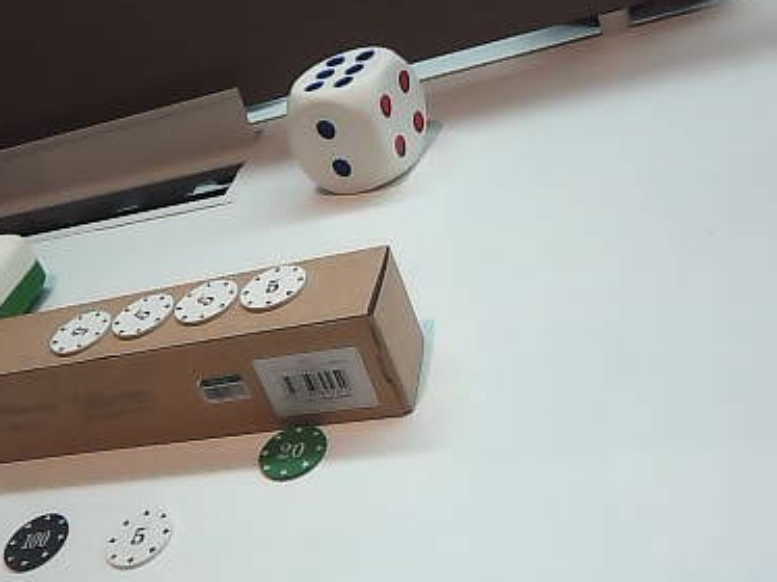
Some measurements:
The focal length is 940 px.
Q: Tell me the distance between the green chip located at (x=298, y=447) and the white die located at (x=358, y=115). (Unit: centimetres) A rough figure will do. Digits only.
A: 28
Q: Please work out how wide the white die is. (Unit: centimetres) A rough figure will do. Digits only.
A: 10
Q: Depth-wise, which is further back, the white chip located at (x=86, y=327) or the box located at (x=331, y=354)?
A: white chip
